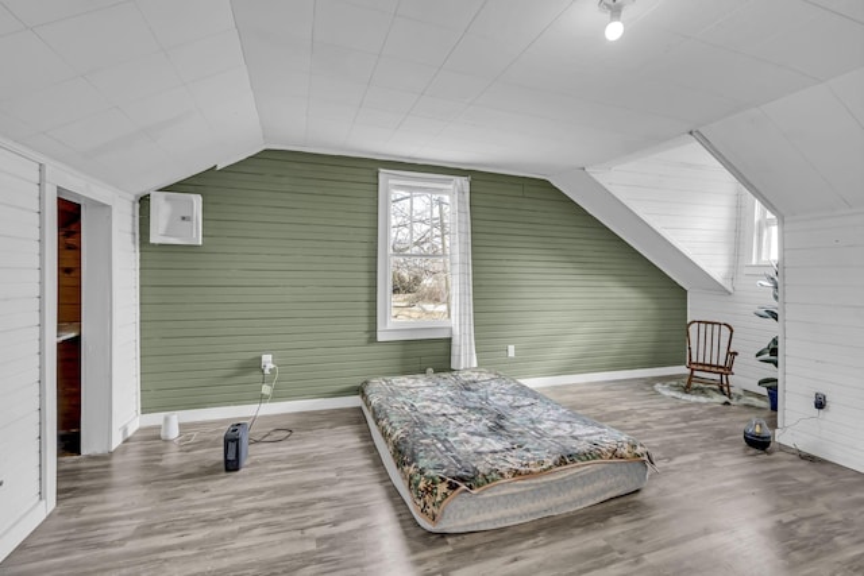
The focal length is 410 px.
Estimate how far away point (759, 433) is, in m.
3.002
